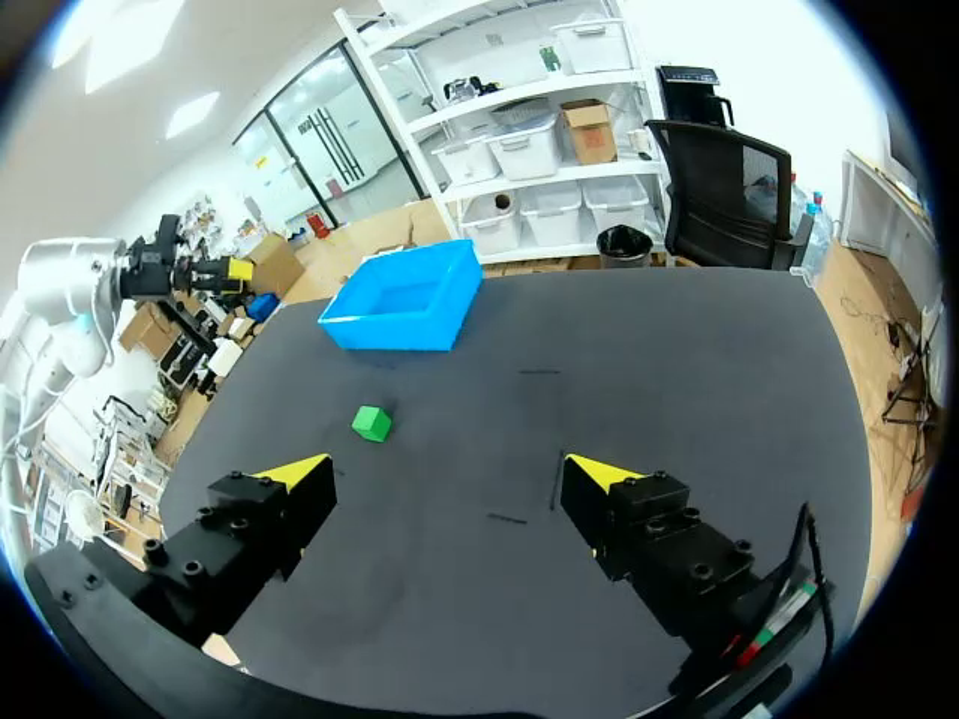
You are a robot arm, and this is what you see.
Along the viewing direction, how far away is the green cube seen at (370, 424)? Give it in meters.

0.339 meters

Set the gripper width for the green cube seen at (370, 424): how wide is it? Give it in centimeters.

4.6 centimeters

